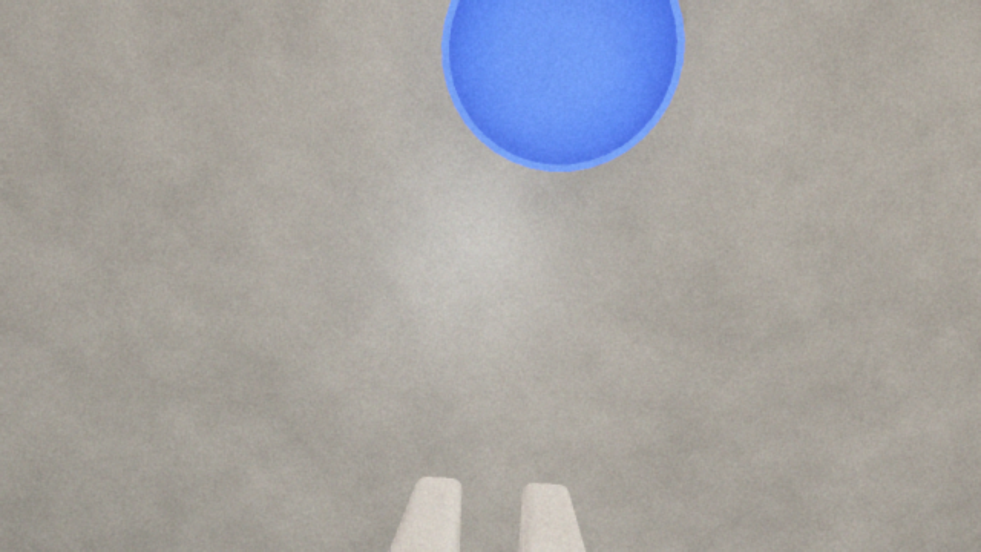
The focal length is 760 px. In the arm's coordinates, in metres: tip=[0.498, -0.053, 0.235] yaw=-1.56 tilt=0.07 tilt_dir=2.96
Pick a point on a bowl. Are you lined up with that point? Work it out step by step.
Bowl: pixel (561, 75)
Going straight down, the gripper lands at: (515, 185)
Error right in the picture ≈ 0.018 m
Error up in the picture ≈ 0.052 m
Picture right, in the arm's axes = (cos(yaw), sin(yaw)) = (cos(-1.56), sin(-1.56)) = (0.011, -1.000)
Picture up, in the arm's axes = (-sin(yaw), cos(yaw)) = (1.000, 0.011)
Move = error right × picture right + error up × picture up = 0.018 × (0.011, -1.000) + 0.052 × (1.000, 0.011) = (0.052, -0.017) m
Target = tip + move = (0.498, -0.053) + (0.052, -0.017) = (0.550, -0.070) m
Distance to move = √(0.052² + (-0.017)²) = 0.055 m
Lined up (within 0.02 m)? 0.055 ≥ 0.02, so no
